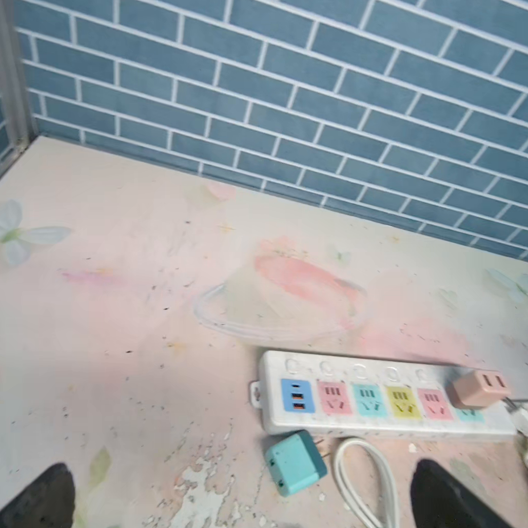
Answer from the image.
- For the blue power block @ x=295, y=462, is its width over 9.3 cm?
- no
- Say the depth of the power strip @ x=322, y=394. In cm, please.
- about 37.1 cm
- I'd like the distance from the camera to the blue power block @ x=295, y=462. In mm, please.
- about 324 mm
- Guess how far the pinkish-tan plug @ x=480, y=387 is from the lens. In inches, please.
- about 14.5 in
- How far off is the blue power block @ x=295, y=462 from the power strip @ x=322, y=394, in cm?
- about 7.4 cm
